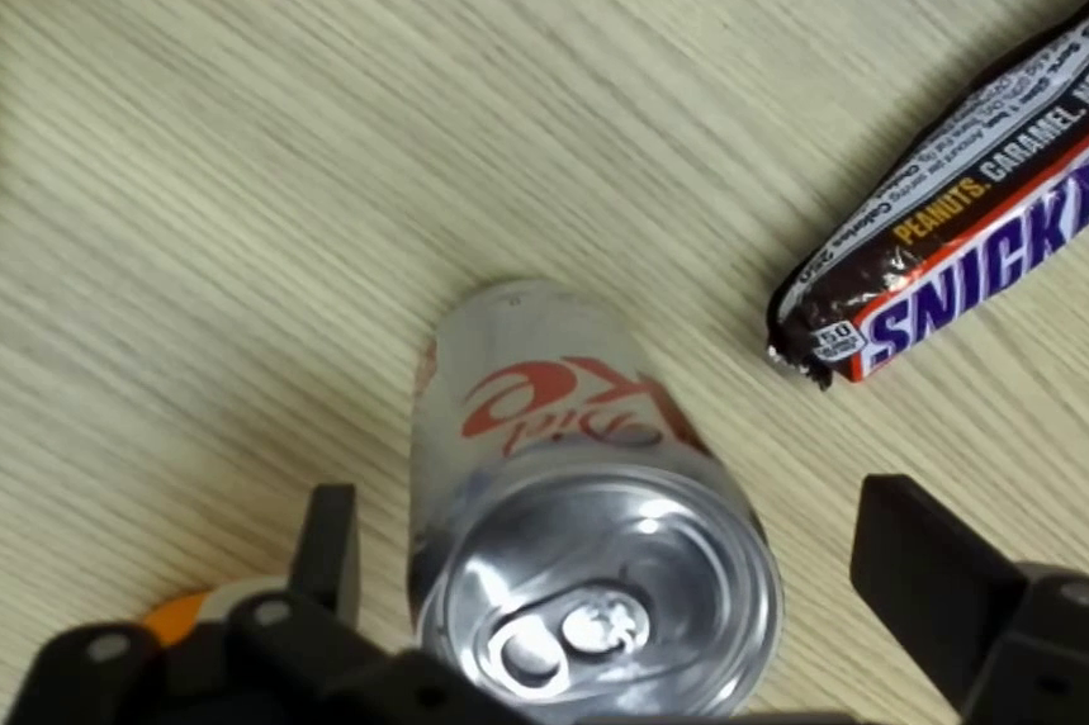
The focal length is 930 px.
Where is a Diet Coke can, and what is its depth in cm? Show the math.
Location: (577, 510)
Edge pixels: (409, 512), (742, 488)
Apparent span = sqrt((742 - 409)^2 + (512 - 488)^2) = 334 px
Real span ≈ 5.2 cm
Depth = focal length * real span / apparent span = 930 * 5.2 / 334 = 14.5 cm
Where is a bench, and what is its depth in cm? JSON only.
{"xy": [145, 294], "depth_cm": 22.7}
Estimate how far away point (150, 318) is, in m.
0.229
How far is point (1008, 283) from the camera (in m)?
0.199
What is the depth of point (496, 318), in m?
0.198
